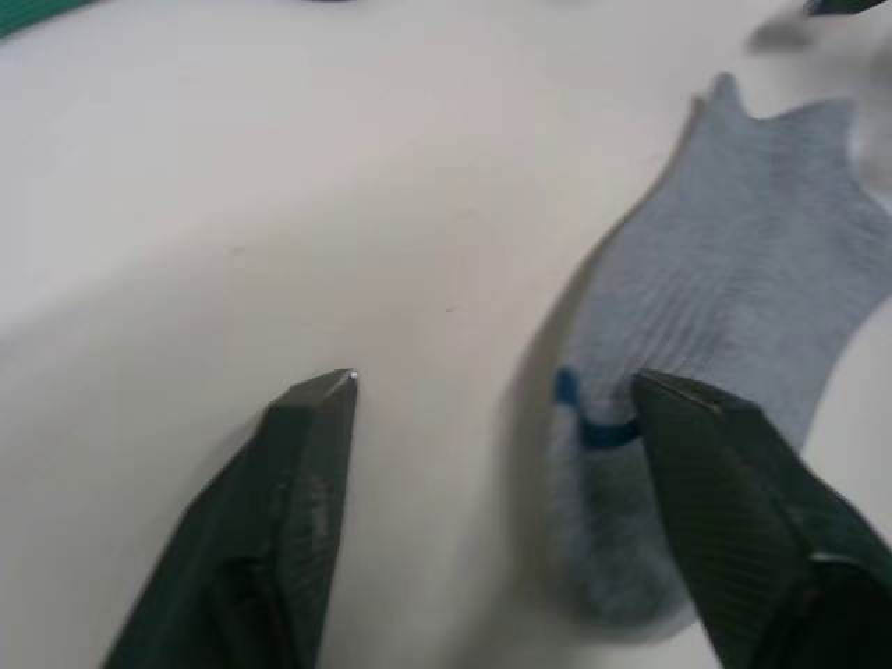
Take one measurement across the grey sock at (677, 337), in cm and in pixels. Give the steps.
Real size ≈ 5.9 cm
Edges: (591, 287), (811, 415)
Size in the image = √((811 − 591)² + (415 − 287)²) = 255 px
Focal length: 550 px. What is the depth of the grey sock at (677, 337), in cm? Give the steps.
Depth = focal length × real size / size in the image = 550 × 5.9 / 255 = 12.7 cm
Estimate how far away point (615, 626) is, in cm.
9.1
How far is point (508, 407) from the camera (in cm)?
11.8
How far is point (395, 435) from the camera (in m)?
0.108
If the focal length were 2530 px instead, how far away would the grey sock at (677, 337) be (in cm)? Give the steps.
Depth = focal length × real size / size in the image = 2530 × 5.9 / 255 = 58.5 cm
